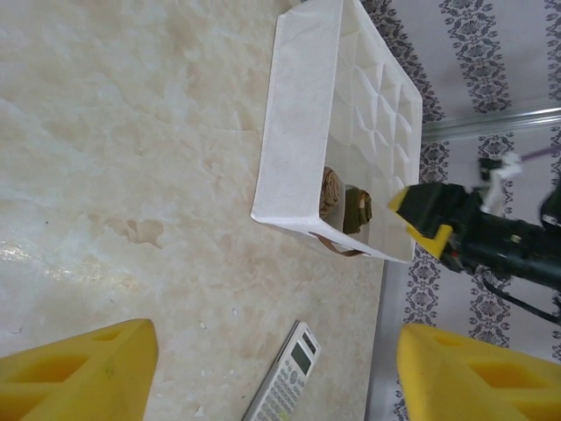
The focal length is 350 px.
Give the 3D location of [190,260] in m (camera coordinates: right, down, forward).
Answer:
(-0.093, 0.051, 0.381)

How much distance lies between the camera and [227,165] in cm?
42.5

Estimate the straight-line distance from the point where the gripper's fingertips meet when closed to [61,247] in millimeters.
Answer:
258

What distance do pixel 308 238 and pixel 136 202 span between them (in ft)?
0.984

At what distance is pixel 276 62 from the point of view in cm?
49.4

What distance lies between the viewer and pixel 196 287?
0.387 meters

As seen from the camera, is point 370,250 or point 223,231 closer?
point 223,231

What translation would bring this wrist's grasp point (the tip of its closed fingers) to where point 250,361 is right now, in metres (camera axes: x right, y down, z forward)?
(-0.033, 0.161, 0.358)

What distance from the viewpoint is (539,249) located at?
32.5 centimetres

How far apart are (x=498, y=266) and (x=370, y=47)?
383mm

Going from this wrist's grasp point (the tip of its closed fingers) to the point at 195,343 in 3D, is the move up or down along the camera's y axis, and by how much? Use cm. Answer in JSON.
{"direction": "down", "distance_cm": 11.1}

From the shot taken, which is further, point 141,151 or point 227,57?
point 227,57

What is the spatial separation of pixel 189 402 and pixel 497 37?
74.0 centimetres

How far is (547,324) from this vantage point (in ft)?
2.059

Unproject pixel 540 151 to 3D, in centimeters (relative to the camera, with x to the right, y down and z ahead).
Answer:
(56.9, -13.3, 73.0)

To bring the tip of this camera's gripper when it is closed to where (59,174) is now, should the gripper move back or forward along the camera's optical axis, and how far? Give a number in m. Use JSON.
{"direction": "forward", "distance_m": 0.187}

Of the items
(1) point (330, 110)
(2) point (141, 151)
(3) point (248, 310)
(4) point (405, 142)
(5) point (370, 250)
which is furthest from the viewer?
(4) point (405, 142)

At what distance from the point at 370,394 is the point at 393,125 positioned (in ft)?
1.923

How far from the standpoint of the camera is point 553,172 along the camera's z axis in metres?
0.703

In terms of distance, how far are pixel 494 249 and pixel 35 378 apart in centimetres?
38.9

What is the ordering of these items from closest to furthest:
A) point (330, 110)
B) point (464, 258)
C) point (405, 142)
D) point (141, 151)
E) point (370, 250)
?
1. point (141, 151)
2. point (464, 258)
3. point (330, 110)
4. point (370, 250)
5. point (405, 142)

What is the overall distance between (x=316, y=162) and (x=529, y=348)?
0.566 metres

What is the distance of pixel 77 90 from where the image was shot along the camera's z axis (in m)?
0.293

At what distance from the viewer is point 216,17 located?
1.353 ft

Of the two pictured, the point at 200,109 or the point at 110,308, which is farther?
the point at 200,109

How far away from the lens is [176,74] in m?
0.369

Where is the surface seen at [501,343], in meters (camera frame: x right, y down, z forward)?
(0.439, 0.251, 0.660)
